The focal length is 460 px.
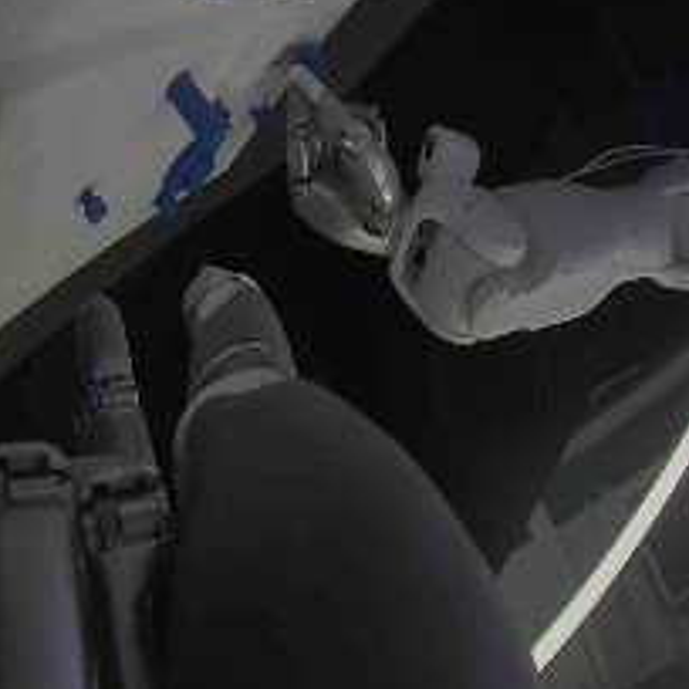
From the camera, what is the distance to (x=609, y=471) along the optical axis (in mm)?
2679

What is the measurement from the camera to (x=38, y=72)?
0.134 metres

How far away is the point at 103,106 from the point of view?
0.184m

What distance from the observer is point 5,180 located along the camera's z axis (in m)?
0.151

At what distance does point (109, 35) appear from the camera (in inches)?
6.59

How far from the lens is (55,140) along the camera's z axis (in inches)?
6.61

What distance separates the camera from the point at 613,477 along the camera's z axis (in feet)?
8.766
